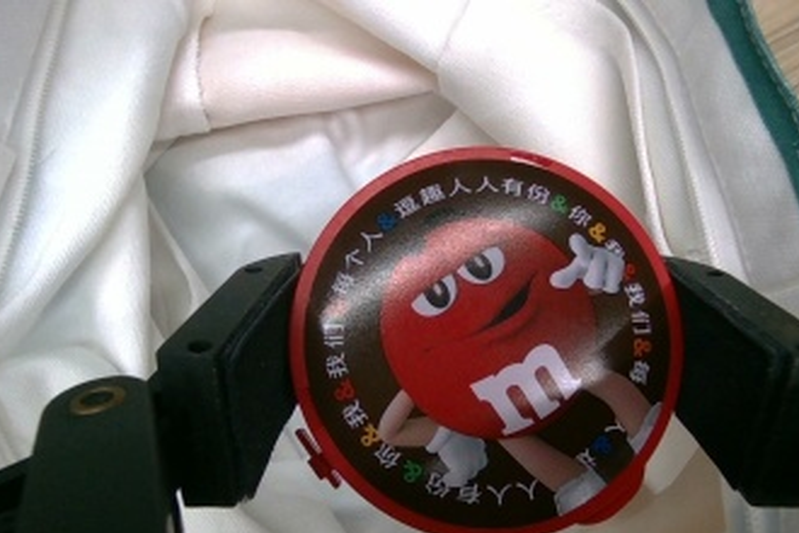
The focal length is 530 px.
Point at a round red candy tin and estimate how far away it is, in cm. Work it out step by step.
Location: (487, 330)
Edges: (291, 345), (679, 345)
Size in the image = 679 − 291 = 388 px
Physical size ≈ 6.1 cm
Distance = focal length × physical size ÷ size in the image = 530 × 6.1 ÷ 388 = 8.3 cm
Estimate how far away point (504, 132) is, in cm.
18.5
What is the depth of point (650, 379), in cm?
8.1
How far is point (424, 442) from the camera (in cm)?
7.8
